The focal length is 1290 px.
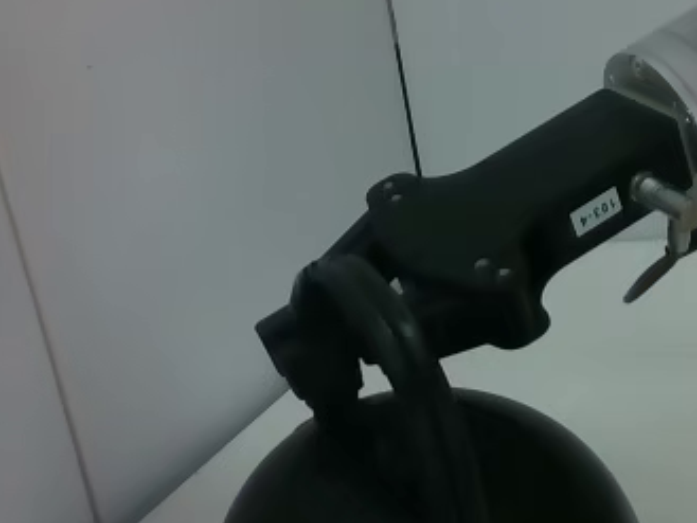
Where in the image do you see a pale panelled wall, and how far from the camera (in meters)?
(138, 113), 0.656 meters

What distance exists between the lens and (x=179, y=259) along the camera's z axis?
0.682 metres

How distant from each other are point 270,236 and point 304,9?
5.76 inches

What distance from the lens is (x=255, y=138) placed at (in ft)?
2.459

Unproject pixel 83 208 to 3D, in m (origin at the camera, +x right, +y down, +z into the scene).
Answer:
(-0.124, -0.025, 0.617)

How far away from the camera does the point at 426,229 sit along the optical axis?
38.5 centimetres

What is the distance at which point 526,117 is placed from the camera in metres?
0.894

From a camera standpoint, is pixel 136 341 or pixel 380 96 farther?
pixel 380 96

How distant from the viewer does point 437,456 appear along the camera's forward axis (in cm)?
33.6

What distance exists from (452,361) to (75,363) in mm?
235

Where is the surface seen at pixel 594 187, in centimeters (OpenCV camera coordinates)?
(7.3, -2.2, 38.2)

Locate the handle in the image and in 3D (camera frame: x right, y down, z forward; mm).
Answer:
(401, 369), at (14, 28, 336)

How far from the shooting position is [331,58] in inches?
32.68

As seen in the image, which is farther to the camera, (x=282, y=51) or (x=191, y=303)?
(x=282, y=51)

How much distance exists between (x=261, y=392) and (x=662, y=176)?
1.318 feet

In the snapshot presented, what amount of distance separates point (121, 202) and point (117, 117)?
4.1 cm

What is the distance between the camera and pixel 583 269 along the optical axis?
861 mm

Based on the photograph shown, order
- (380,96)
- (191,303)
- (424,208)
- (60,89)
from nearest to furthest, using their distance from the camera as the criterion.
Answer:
(424,208) < (60,89) < (191,303) < (380,96)

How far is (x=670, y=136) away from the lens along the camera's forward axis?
0.383 m
